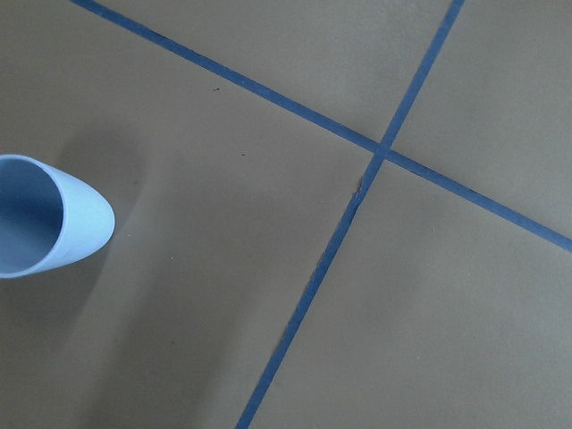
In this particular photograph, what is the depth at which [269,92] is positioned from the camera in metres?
0.37

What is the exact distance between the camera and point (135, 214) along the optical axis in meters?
0.36

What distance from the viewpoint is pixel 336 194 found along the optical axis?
36.6 centimetres

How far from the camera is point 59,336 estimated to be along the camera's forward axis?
1.172 feet

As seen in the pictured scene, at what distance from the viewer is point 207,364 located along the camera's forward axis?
356 millimetres

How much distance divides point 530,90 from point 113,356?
0.44 meters

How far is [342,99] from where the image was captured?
372 millimetres

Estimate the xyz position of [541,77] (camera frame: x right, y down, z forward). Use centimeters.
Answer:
(23.0, -12.3, 37.4)

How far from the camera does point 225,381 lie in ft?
1.17

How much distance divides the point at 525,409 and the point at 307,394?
0.19 m

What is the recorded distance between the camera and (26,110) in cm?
37.0

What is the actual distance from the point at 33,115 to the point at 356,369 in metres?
0.36

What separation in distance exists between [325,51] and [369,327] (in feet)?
0.82

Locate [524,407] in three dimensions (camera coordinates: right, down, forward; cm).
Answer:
(20.5, 16.8, 35.5)

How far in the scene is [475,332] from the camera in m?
0.36

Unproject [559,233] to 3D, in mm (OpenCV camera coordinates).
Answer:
(241, 18, 365)

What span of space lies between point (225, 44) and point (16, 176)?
204 millimetres

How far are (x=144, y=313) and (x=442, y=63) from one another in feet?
1.14
